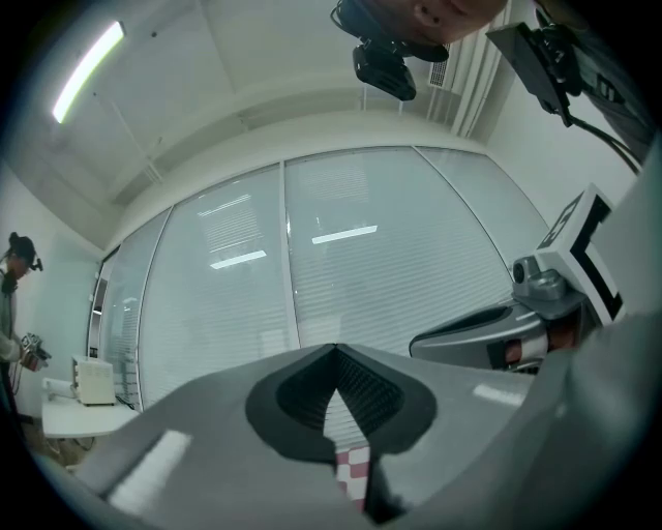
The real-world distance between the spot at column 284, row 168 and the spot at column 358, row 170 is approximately 50 cm.
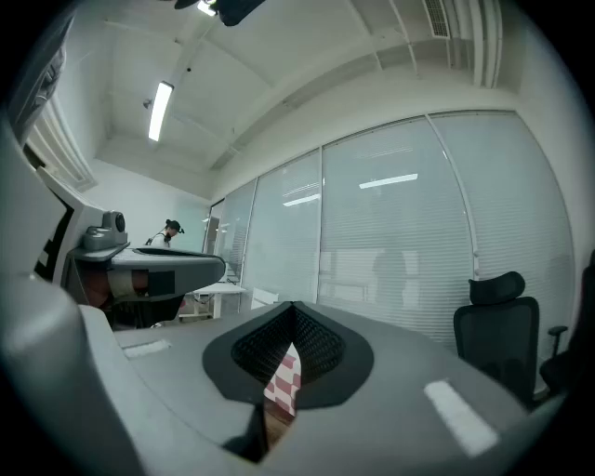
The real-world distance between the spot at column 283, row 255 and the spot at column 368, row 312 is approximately 88 cm.
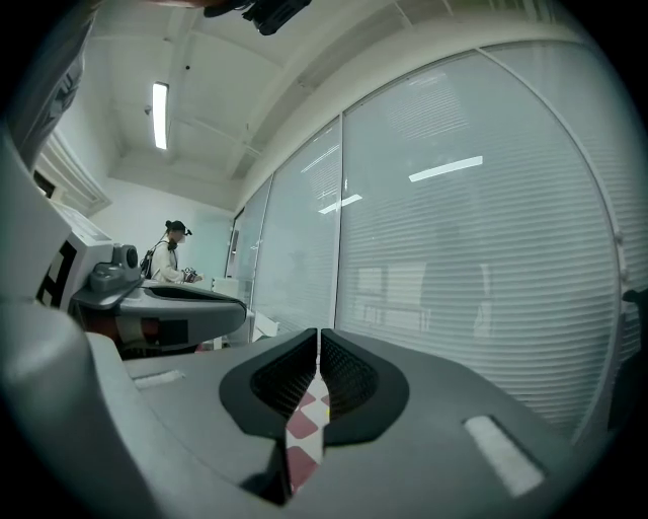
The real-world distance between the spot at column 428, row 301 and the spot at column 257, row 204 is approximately 204 cm.
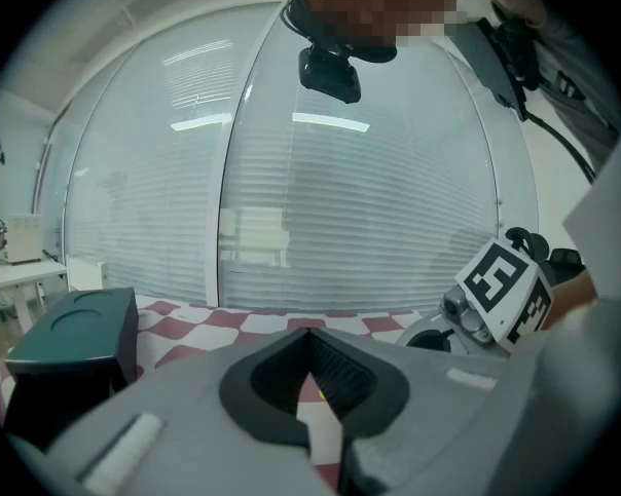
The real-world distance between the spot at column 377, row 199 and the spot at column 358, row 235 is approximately 11 cm.
